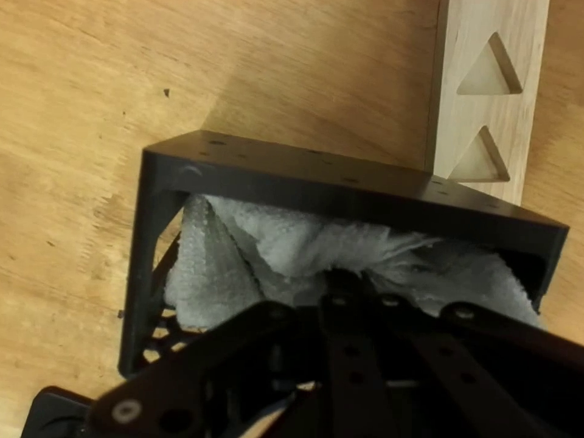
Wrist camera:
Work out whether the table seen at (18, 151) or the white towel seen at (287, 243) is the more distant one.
table
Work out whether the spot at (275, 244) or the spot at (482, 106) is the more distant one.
spot at (482, 106)
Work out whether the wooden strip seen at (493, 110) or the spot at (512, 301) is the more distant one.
wooden strip seen at (493, 110)
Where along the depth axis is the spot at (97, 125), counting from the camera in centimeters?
25.4
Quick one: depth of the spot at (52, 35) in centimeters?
24.0
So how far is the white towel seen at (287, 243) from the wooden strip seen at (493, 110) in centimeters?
16.2
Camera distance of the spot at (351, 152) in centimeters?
26.8
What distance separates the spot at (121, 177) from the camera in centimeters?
26.2
